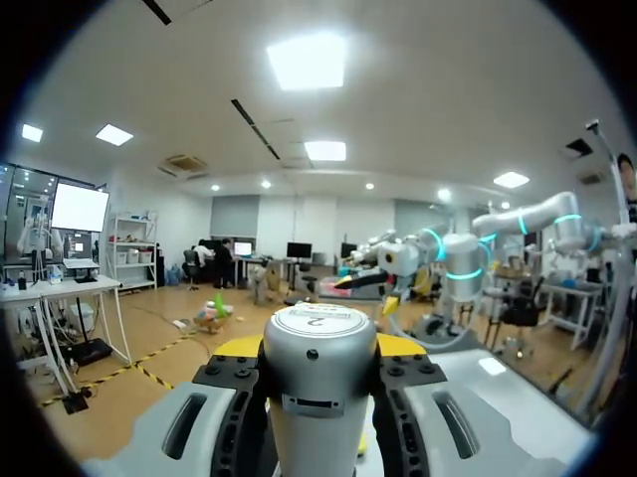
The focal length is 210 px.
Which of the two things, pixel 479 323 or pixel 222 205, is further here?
pixel 222 205

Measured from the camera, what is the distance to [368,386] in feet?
0.244

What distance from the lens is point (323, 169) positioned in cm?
379.9

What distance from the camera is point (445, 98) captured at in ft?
4.925

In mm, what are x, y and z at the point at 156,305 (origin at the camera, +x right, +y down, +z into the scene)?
(-2699, 976, 2530)

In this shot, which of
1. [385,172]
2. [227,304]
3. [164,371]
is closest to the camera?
[164,371]

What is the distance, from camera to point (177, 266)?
4.240 metres

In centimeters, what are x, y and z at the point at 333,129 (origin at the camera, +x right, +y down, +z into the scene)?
(14.0, -152.6, 247.6)

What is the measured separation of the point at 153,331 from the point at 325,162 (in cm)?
373.2

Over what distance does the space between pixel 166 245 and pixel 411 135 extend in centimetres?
531.1

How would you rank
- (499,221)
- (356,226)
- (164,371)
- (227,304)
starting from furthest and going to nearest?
(356,226)
(227,304)
(164,371)
(499,221)

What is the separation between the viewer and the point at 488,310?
278.6cm

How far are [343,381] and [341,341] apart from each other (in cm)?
1.7

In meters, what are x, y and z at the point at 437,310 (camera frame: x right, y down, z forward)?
(1.290, 0.736, 2.057)

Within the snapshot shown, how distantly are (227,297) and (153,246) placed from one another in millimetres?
2099

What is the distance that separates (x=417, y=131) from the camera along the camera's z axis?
225.7 cm

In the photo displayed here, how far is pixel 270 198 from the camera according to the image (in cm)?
493.0

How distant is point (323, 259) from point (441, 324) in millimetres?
3184

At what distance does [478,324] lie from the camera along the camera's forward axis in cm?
241.6

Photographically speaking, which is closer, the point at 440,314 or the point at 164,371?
the point at 164,371

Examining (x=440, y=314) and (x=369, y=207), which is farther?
(x=369, y=207)

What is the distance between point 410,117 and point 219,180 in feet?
12.898

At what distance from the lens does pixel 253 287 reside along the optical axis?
11.731 feet
